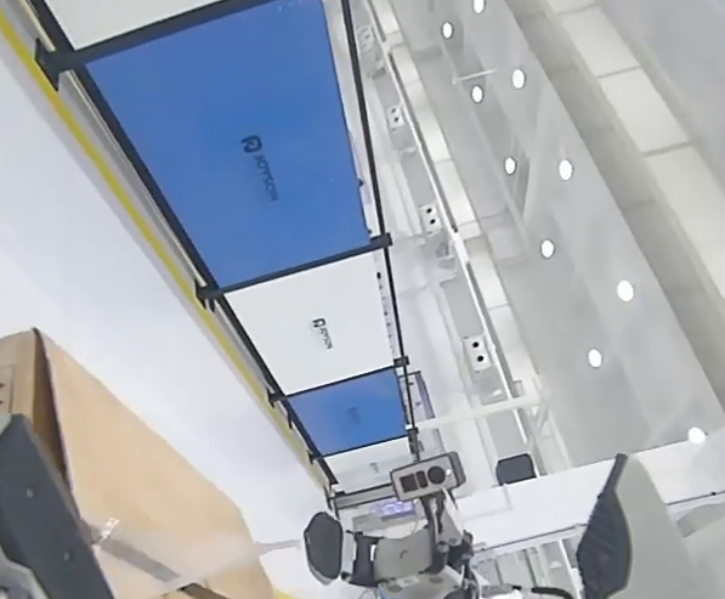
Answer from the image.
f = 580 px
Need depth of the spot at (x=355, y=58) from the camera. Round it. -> Roughly 268 centimeters.
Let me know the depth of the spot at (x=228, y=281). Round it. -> The camera is 354 centimeters from the spot at (x=228, y=281).
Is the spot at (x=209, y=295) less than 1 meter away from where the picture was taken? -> no
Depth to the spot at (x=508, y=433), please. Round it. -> The depth is 725 centimeters.
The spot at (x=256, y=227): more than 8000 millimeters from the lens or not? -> no
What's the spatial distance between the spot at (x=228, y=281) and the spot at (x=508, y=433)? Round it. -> Roughly 489 centimeters in a straight line.
